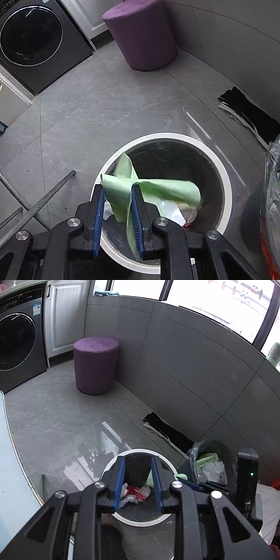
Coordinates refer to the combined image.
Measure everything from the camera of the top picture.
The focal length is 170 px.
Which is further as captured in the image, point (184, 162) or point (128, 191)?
point (184, 162)

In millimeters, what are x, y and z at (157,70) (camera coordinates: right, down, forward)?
(101, -360, 834)

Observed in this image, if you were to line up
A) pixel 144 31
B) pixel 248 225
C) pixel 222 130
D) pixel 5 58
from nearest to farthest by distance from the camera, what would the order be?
pixel 248 225 < pixel 222 130 < pixel 144 31 < pixel 5 58

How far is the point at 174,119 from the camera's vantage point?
65.4 cm

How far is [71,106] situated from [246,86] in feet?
2.997

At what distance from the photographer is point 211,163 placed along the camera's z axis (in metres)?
0.271

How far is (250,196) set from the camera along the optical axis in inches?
16.71

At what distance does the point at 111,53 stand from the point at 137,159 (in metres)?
1.015

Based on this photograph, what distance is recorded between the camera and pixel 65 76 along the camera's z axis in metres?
1.174

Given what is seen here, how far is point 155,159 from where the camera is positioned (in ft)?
1.169

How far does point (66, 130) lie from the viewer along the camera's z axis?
0.837 m

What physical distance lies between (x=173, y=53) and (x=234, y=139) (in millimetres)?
548

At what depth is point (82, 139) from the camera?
2.503ft

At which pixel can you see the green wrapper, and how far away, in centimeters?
(146,189), 13.0 centimeters

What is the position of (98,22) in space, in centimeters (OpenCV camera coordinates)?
(-28.5, -92.3, 106.3)

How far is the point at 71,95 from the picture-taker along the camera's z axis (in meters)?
0.992

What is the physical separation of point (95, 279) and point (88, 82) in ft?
3.345

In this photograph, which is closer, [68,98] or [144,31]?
[144,31]
